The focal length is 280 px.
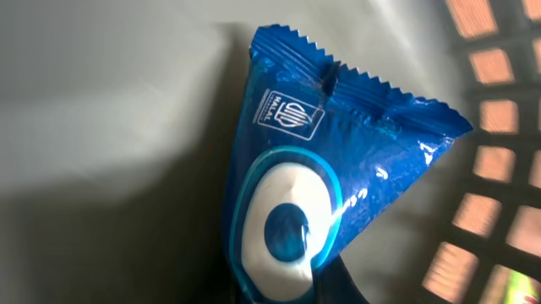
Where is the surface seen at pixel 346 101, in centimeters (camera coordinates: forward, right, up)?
(8.2, 2.2, 1.5)

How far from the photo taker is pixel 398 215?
15.9 cm

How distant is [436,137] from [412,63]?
11.2 cm

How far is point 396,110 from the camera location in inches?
3.21

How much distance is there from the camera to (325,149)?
72 mm

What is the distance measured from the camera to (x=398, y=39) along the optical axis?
16.7 cm

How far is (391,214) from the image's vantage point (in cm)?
15.9

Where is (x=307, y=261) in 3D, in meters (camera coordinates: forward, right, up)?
(0.060, 0.008, -0.024)

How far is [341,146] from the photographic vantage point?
0.073 metres

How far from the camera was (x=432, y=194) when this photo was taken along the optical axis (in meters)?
0.162

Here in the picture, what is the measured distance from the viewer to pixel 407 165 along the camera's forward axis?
7.7 centimetres

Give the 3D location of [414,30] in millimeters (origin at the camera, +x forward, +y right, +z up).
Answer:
(167, 88, 75)

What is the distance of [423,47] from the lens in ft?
0.564
